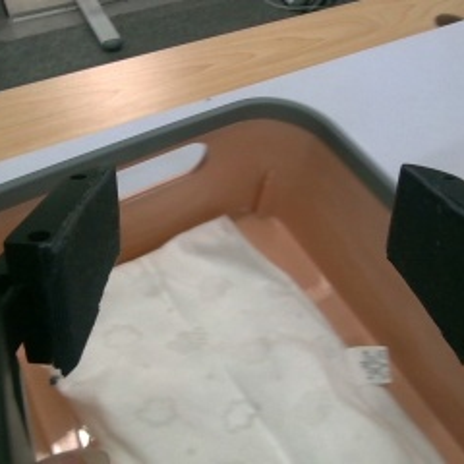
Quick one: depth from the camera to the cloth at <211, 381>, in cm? Somewhere near 19.4cm.
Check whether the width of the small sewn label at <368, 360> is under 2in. yes
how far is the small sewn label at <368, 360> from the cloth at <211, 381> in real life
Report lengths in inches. Estimated: 3.4in.
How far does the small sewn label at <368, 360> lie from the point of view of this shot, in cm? I'd estimate 22.0cm.
